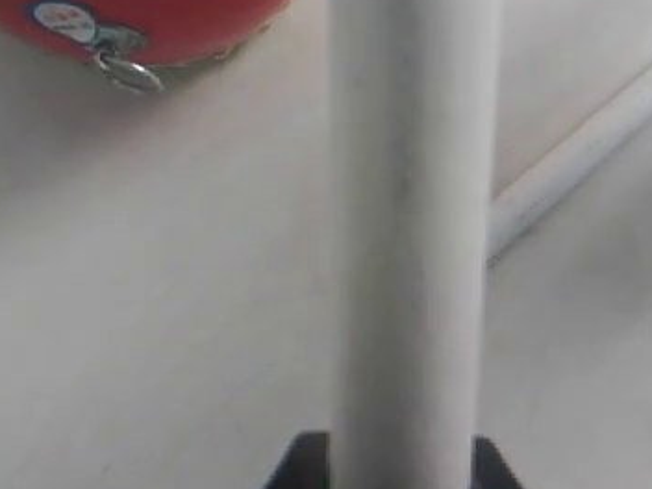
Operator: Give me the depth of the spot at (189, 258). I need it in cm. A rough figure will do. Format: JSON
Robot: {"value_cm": 30}
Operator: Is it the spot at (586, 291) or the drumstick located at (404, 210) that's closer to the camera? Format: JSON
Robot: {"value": "drumstick located at (404, 210)"}
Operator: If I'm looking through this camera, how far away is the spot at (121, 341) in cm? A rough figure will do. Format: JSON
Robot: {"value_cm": 30}
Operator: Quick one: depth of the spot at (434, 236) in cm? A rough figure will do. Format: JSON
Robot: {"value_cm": 8}
